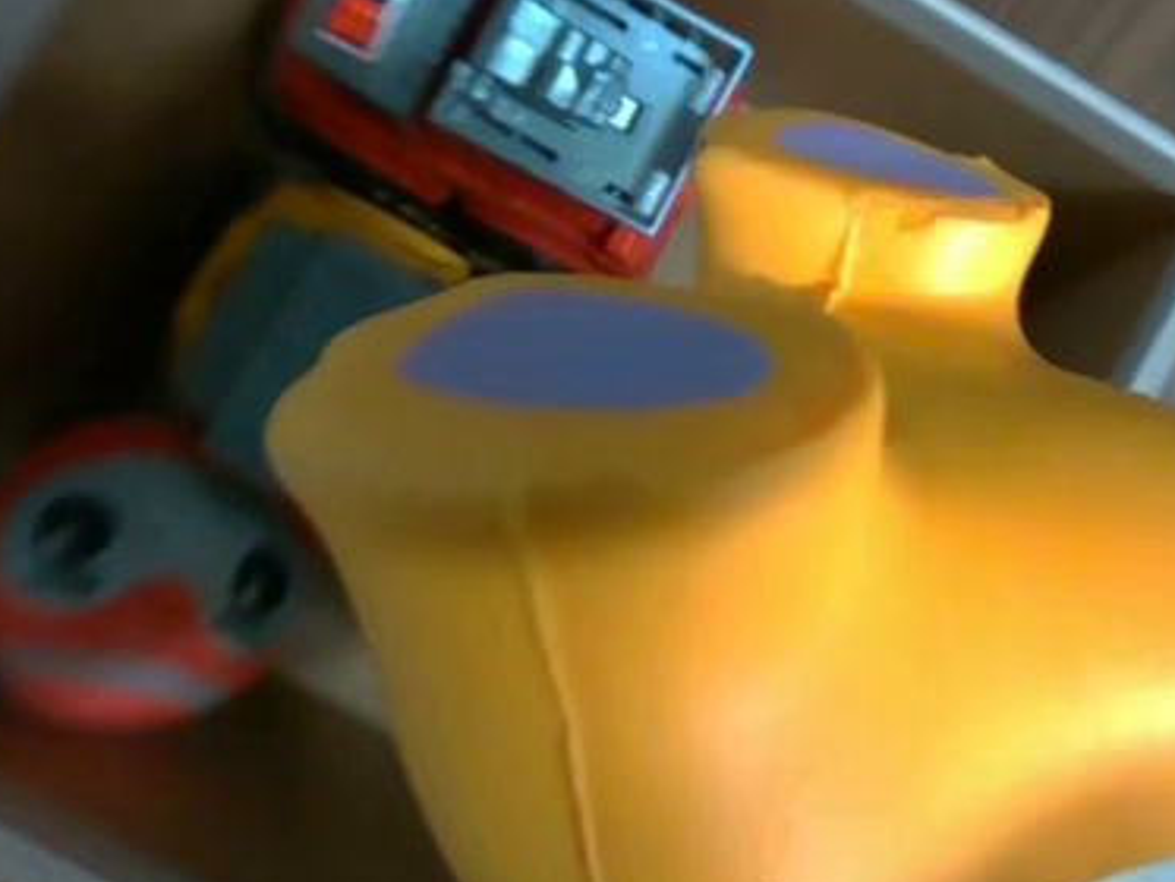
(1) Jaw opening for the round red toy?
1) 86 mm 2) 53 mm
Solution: 2)
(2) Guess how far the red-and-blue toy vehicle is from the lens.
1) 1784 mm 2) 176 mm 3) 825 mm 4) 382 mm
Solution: 2)
